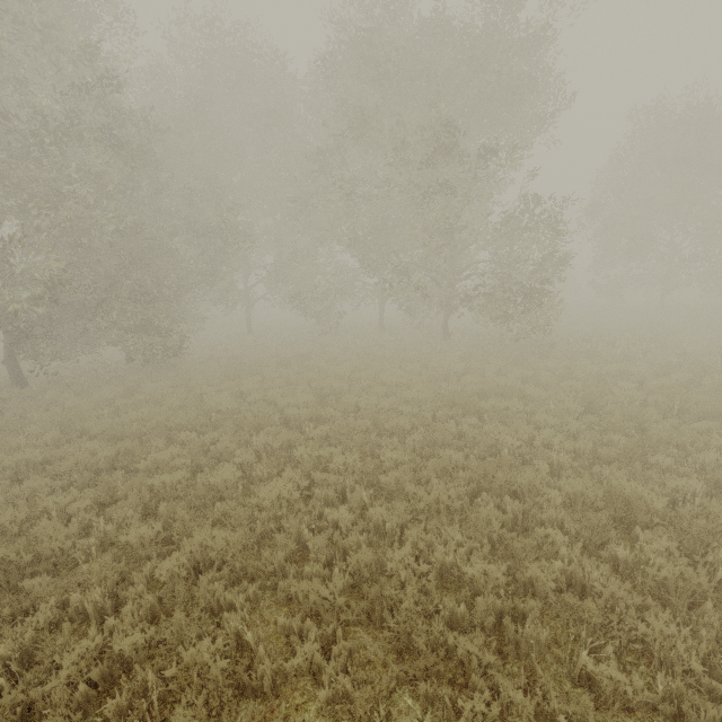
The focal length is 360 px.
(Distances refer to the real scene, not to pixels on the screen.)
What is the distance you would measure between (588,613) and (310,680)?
293 centimetres

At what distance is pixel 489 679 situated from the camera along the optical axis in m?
3.61

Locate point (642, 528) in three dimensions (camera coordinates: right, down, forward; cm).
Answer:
(412, 245, 529)

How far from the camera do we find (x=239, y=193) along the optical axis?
69.7ft

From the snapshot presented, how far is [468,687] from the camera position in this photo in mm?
3494

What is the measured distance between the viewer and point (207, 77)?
1994 centimetres

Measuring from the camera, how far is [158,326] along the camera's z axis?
15758 mm

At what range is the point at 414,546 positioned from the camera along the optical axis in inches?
205

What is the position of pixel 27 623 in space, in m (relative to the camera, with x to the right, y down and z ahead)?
(-3.89, 3.06, 4.21)

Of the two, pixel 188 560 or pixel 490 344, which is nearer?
pixel 188 560

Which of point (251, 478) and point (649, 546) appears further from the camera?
point (251, 478)

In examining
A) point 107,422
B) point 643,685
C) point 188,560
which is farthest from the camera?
point 107,422

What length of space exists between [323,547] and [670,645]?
4.00 m

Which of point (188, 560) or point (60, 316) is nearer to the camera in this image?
point (188, 560)

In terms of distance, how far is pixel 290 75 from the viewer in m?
19.8

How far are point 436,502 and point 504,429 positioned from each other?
304 cm

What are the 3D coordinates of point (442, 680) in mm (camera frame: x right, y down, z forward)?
(825, 3225, 3641)

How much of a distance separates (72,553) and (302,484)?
12.5 ft

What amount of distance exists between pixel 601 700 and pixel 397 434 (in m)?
5.74

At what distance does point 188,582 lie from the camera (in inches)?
187

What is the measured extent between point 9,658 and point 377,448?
6149 mm

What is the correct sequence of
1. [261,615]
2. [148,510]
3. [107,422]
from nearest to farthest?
[261,615], [148,510], [107,422]

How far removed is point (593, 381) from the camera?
1057 cm
